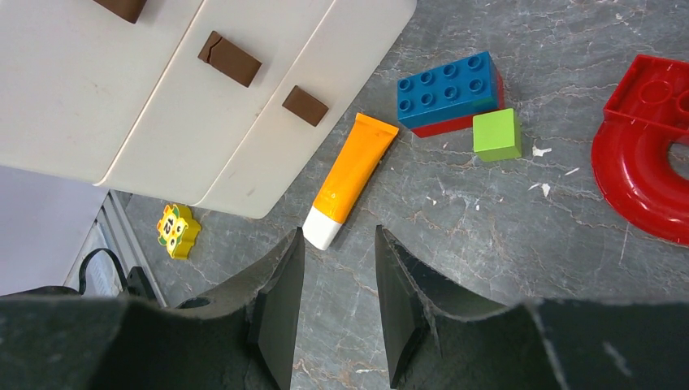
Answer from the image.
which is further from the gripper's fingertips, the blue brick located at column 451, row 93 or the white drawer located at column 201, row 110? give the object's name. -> The white drawer.
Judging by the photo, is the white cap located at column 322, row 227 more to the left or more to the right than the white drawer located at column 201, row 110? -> Right.
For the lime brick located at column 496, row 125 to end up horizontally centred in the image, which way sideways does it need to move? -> Left.
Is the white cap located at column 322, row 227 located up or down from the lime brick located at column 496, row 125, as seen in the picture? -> Down.
